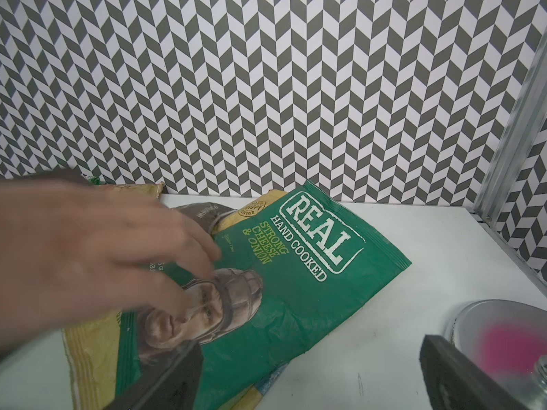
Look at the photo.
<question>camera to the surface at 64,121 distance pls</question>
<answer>52.5 centimeters</answer>
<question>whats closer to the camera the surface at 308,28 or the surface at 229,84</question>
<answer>the surface at 308,28</answer>
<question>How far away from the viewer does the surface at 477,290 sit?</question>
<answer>26.2 centimeters</answer>
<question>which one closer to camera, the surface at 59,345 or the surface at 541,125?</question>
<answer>the surface at 59,345</answer>
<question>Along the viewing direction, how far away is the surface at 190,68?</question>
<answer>42.7 centimeters</answer>
